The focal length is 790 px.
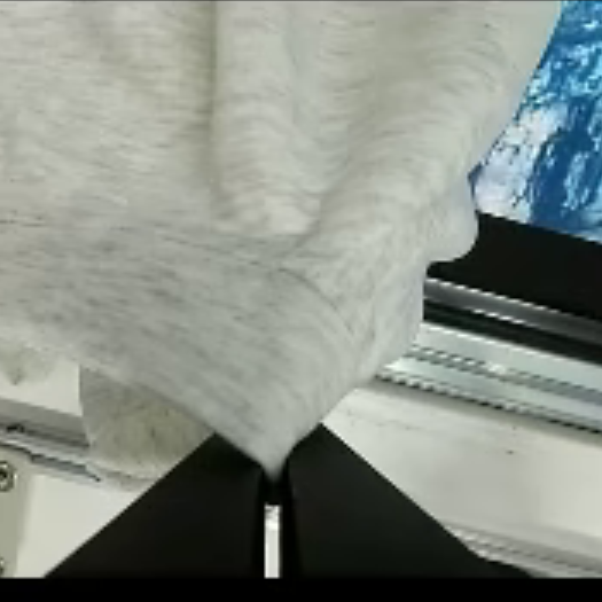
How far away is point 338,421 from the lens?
0.449 metres

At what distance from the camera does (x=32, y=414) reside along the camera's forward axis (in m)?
0.449

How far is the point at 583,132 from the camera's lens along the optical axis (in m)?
0.384

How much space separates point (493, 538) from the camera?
473 millimetres

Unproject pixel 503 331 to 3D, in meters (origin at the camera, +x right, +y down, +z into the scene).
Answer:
(0.108, 0.017, 0.425)

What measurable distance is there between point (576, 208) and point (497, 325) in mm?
72

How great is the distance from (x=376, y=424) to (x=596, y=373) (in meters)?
0.122

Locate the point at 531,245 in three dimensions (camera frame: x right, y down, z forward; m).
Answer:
(0.117, -0.028, 0.408)

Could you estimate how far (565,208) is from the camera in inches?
15.69

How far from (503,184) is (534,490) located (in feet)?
0.602

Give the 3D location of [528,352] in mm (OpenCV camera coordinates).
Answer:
(122, 28, 429)

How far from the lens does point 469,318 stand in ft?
1.389

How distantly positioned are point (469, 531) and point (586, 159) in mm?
225

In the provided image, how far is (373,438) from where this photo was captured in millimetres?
451

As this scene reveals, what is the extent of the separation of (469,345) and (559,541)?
0.141 m

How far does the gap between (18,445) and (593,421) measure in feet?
1.067

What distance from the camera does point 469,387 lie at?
1.439ft

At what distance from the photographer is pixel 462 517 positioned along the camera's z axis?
469mm
